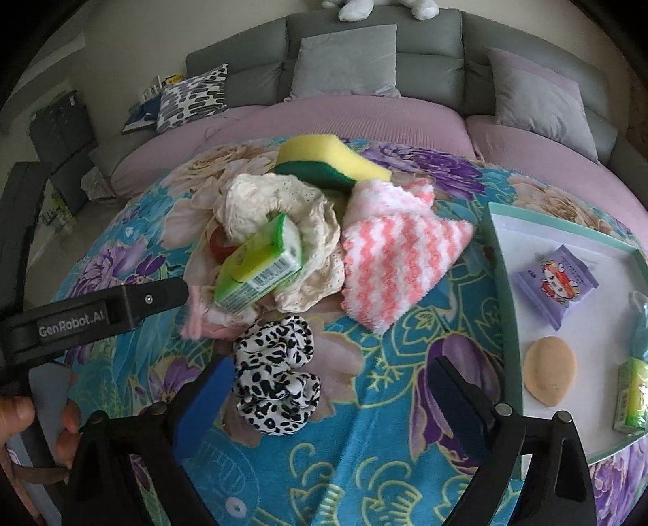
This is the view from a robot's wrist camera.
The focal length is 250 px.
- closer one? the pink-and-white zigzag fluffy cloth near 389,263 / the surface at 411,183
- The pink-and-white zigzag fluffy cloth near 389,263
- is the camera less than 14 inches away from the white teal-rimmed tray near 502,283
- Yes
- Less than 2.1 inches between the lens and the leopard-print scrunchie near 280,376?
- No
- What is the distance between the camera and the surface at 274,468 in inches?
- 4.6 inches
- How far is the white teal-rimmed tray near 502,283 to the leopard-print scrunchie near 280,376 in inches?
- 6.6 inches
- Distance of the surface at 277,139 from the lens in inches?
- 16.7 inches
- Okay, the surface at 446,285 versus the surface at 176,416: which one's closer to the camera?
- The surface at 176,416
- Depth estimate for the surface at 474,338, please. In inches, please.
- 6.0 inches
